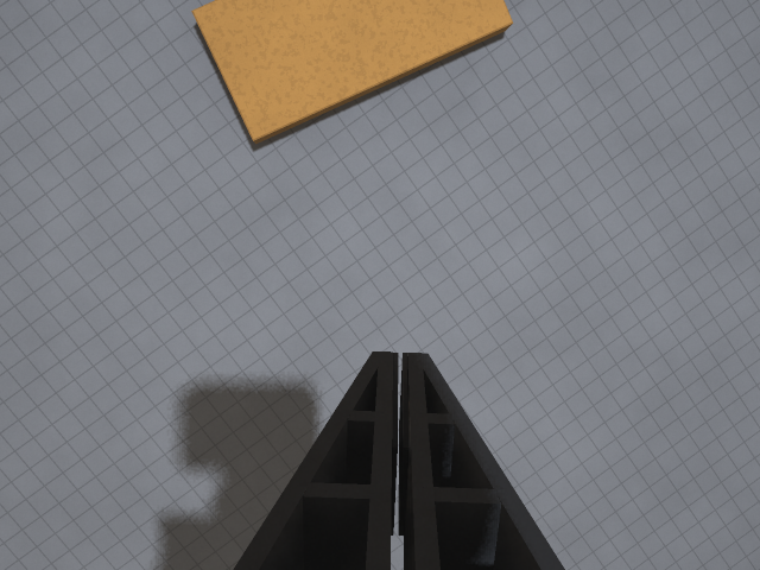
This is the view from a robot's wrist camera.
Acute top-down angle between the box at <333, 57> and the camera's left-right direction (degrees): 25°
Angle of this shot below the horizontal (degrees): 82°
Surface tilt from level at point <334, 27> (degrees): 0°
